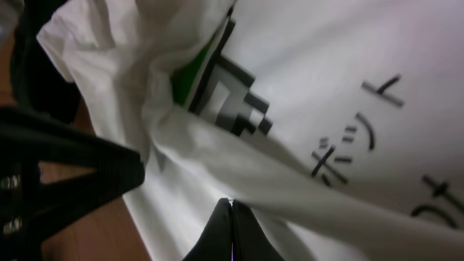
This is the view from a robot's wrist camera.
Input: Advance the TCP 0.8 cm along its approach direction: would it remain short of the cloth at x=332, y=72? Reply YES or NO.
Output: YES
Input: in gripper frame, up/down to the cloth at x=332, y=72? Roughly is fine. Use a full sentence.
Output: In the wrist view, the vertical jog that puts the tool tip in line with the cloth at x=332, y=72 is 5 cm up.
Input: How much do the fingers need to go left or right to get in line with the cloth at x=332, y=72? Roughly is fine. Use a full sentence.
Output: To line the gripper up with the cloth at x=332, y=72, it needs to move 4 cm to the right.
